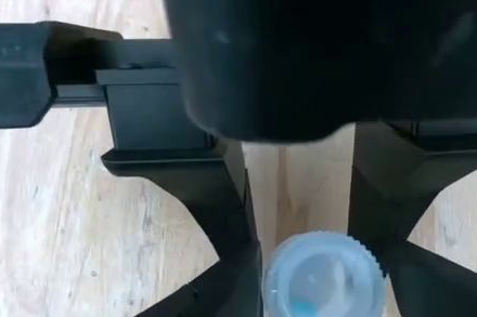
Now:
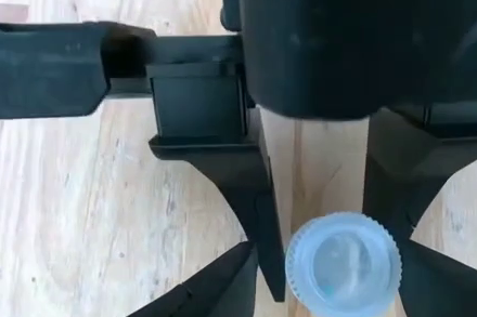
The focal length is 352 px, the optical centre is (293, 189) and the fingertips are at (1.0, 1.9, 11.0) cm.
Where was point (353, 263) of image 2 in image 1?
[335, 285]
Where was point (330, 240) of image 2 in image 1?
[308, 262]
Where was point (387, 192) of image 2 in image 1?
[374, 206]
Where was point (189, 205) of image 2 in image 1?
[167, 219]
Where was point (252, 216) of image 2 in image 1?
[223, 236]
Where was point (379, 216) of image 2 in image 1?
[365, 233]
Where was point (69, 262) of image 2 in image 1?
[37, 282]
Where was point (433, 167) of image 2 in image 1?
[422, 180]
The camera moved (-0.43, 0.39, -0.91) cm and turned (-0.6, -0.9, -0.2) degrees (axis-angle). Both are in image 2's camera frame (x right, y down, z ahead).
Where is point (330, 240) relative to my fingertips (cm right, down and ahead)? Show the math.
Same point in image 1: (308, 262)
Lens distortion: small
With the camera's turn undone = (308, 262) rotated by (0.6, 0.9, 0.2) degrees = (313, 258)
Parallax in y = 258 - 240 = 18 px
Pixels from centre = 258 - 189 = 69 px
Depth = (focal length * move down - pixels from centre * move ahead) / parallax = (352 * 0.39 - 69 * (-0.91)) / 18 = (137.28 - (-62.79)) / 18 = 200.07 / 18 = 11.1 cm
Right of the camera = (x - centre x) * depth / focal length = (330 - 293) * 11.1 / 352 = 1.2 cm
Down from the camera = (y - centre y) * depth / focal length = (240 - 189) * 11.1 / 352 = 1.6 cm
From the fingertips = (right, down, depth) - fingertips = (1.2, 1.6, 11.1) - (1.0, 1.9, 11.0) = (0.2, -0.3, 0.1) cm
Would the fingertips close on that exact spot? yes
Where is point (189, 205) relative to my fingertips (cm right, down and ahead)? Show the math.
Same point in image 1: (167, 219)
Lens distortion: small
With the camera's turn undone = (167, 219) rotated by (0.6, 0.9, 0.2) degrees = (173, 215)
Parallax in x = 173 - 189 = -16 px
Pixels from centre = 173 - 293 = -120 px
Depth = (focal length * move right - pixels from centre * move ahead) / parallax = (352 * (-0.43) - (-120) * (-0.91)) / (-16) = (-151.36 - 109.2) / (-16) = -260.56 / (-16) = 16.3 cm
Right of the camera = (x - centre x) * depth / focal length = (189 - 293) * 16.3 / 352 = -4.8 cm
Down from the camera = (y - centre y) * depth / focal length = (205 - 189) * 16.3 / 352 = 0.7 cm
From the fingertips = (right, down, depth) - fingertips = (-4.8, 0.7, 16.3) - (1.0, 1.9, 11.0) = (-5.8, -1.2, 5.3) cm
Would the fingertips close on that exact spot? no
